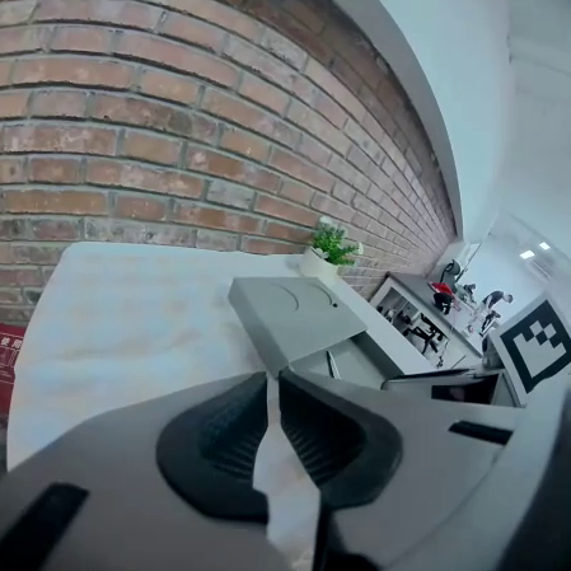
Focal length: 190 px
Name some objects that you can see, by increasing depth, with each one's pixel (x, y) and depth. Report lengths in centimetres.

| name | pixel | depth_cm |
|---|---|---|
| gray box | [288, 319] | 30.4 |
| gray box | [359, 360] | 34.8 |
| potted plant | [328, 251] | 55.1 |
| black chair | [443, 300] | 100.8 |
| black chair | [431, 336] | 217.4 |

